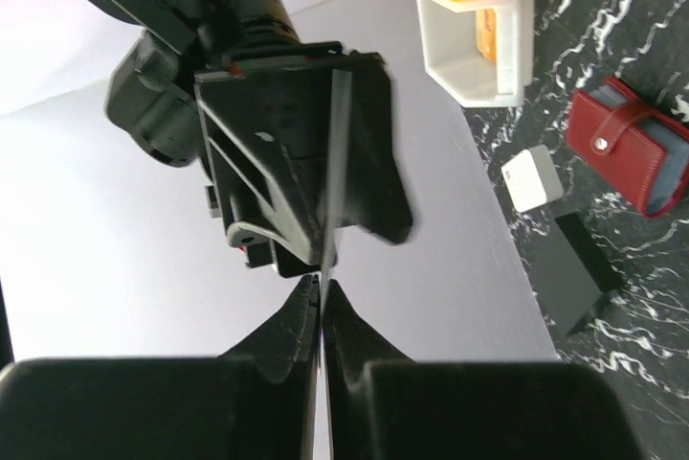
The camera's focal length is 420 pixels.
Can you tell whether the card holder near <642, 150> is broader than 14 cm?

no

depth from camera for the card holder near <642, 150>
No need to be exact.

30 cm

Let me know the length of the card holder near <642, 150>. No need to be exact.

11 cm

